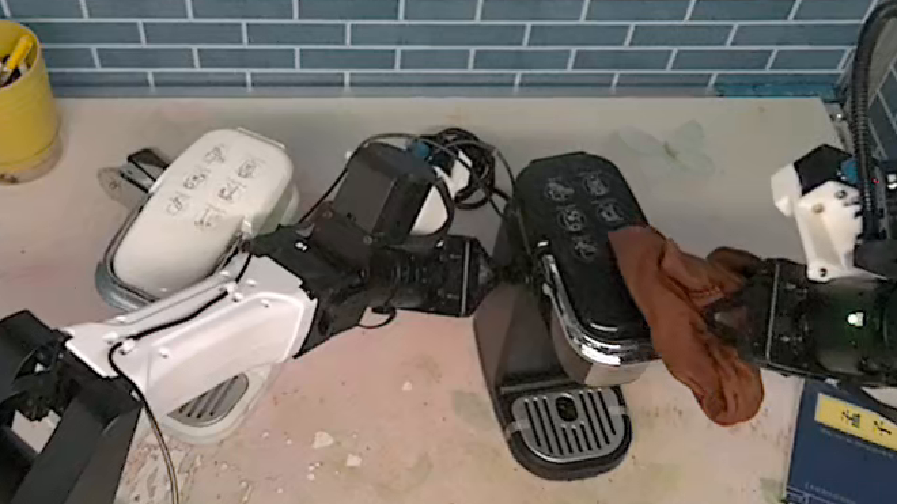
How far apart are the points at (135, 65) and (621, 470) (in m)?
0.739
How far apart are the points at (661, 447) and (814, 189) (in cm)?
39.4
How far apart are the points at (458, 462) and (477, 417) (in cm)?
4.8
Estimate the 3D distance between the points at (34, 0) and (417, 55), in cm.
45.8
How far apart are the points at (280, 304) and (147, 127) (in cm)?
62.6
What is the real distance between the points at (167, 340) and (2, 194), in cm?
64.4
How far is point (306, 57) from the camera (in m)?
1.232
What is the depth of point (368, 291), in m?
0.711
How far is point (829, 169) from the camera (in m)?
0.637
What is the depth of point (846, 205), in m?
0.637
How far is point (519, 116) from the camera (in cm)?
123.3
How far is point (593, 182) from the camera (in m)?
0.836
